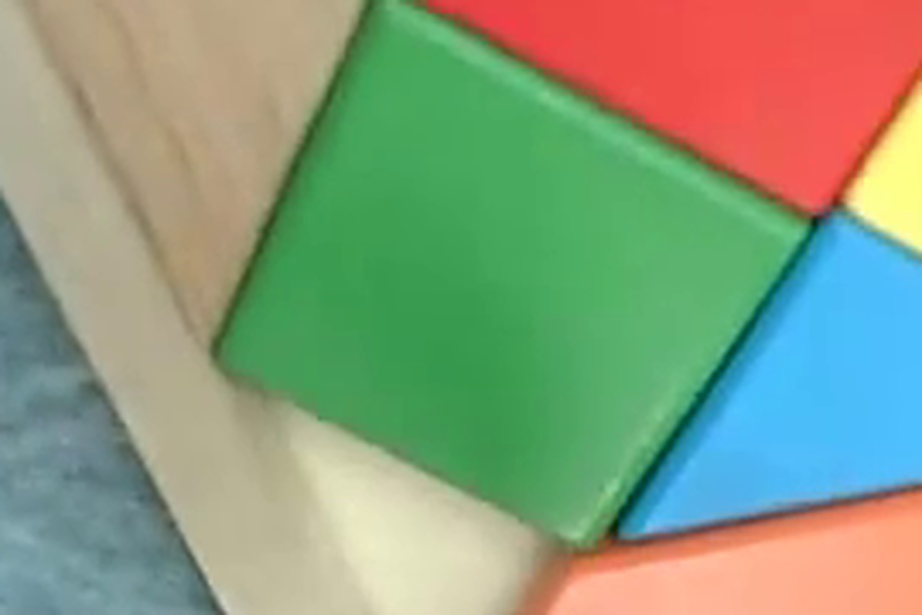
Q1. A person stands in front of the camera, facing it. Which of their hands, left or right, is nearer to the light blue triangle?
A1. left

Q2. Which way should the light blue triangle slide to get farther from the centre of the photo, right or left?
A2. right

